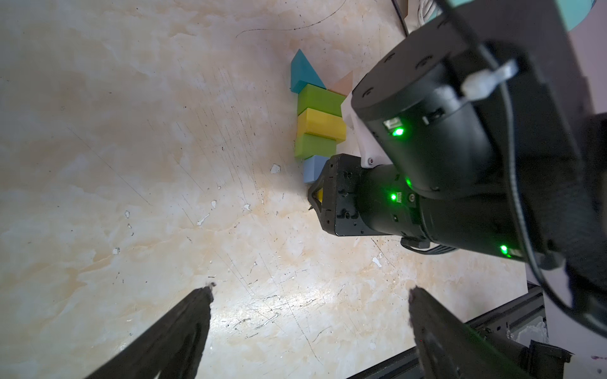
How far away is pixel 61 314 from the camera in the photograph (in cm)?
17.2

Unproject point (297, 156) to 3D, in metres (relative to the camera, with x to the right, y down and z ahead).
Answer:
(-0.010, -0.030, 0.270)

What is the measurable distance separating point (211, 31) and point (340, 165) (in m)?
0.215

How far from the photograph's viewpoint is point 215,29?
248 millimetres

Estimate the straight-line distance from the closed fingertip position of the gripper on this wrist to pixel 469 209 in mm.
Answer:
97

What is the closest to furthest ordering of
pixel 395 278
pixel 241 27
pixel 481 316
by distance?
pixel 241 27
pixel 395 278
pixel 481 316

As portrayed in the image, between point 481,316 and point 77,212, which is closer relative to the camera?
point 77,212

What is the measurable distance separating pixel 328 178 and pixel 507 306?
1.896 ft

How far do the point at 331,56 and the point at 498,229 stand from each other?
0.301 meters

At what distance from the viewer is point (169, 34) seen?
22.5cm

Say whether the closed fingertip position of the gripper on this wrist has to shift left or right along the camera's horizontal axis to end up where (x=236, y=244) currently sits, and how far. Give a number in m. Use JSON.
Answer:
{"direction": "left", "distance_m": 0.077}

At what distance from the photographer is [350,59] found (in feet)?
1.114

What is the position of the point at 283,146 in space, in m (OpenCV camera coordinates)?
(-0.028, -0.043, 0.273)

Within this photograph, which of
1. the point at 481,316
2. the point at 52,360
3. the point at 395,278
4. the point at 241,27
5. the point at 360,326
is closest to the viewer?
the point at 52,360

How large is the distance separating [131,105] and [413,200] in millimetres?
262

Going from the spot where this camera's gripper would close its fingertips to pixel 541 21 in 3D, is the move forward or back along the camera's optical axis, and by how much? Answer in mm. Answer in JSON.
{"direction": "back", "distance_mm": 33}

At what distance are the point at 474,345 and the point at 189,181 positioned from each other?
0.781 feet

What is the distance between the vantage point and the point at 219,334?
8.69 inches

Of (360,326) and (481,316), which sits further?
(481,316)

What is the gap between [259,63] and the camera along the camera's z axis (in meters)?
0.268

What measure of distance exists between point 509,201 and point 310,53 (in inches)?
11.49

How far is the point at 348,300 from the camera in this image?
0.968 feet

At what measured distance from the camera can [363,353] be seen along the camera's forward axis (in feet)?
0.975

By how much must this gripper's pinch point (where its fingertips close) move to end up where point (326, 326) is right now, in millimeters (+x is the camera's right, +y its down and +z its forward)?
(28, 127, 181)

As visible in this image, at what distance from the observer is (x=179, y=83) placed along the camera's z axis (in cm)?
22.5

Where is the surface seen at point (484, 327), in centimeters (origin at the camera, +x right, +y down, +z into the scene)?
(34.5, 26.4, 40.8)

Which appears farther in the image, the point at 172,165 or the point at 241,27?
the point at 241,27
